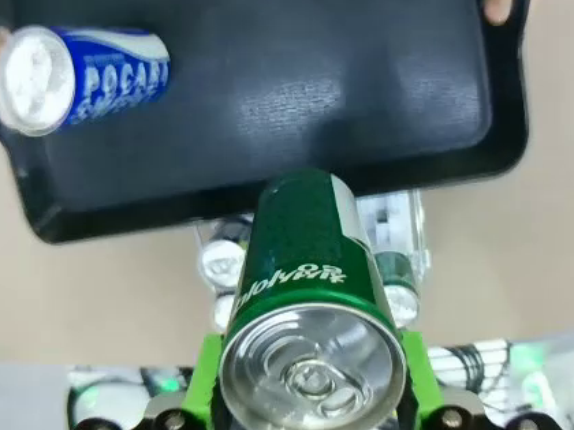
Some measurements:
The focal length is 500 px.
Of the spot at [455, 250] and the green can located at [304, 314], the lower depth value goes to the green can located at [304, 314].
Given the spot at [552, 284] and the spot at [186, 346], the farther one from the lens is the spot at [186, 346].
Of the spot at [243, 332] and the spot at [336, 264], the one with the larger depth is the spot at [336, 264].
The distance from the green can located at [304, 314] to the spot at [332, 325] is 0.007 meters.
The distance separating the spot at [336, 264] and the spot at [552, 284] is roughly 0.528 meters.
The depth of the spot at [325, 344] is 0.115 meters.
